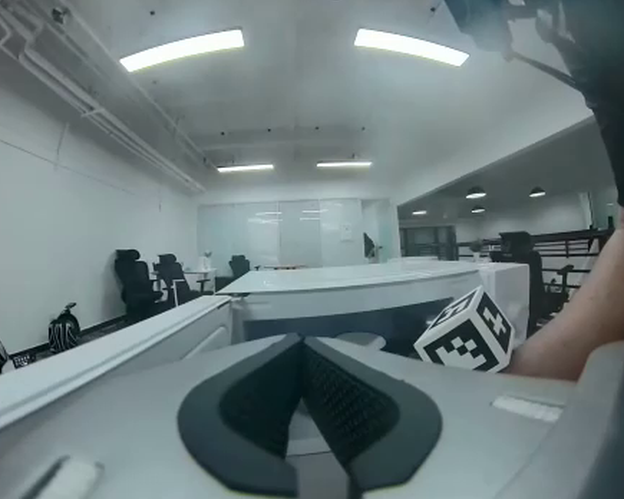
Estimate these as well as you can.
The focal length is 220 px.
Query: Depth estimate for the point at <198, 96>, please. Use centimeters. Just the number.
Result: 300.8
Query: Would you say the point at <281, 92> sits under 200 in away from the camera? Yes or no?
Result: yes
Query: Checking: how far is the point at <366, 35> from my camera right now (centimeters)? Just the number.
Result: 136.4
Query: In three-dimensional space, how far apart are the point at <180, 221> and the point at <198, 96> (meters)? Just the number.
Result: 3.016
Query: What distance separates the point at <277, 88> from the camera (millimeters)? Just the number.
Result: 3112
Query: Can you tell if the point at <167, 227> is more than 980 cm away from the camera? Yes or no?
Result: no
